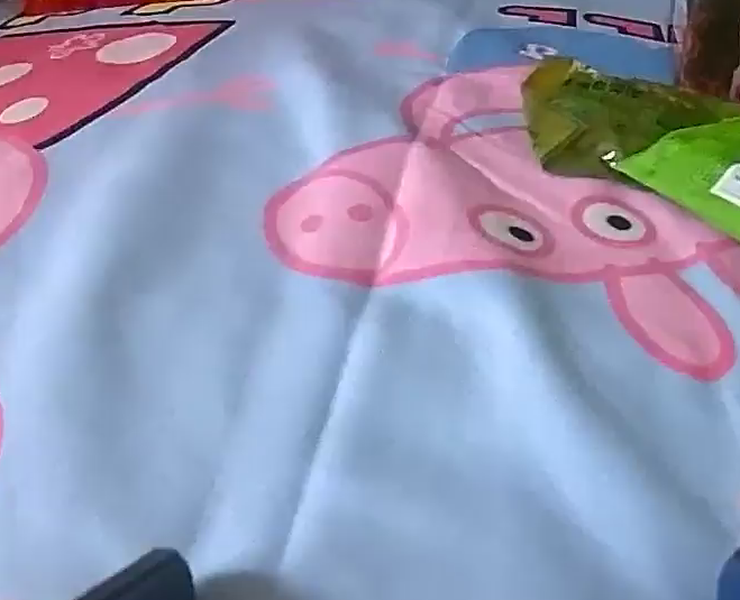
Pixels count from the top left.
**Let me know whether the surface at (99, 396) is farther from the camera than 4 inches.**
yes

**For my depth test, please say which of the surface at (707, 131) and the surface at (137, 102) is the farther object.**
surface at (137, 102)

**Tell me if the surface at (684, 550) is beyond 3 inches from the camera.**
yes

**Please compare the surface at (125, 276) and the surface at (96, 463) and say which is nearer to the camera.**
surface at (96, 463)

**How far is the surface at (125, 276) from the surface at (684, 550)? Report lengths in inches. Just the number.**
6.1

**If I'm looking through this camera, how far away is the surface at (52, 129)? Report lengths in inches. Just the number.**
11.9

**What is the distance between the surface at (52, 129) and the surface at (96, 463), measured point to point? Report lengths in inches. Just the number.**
7.0

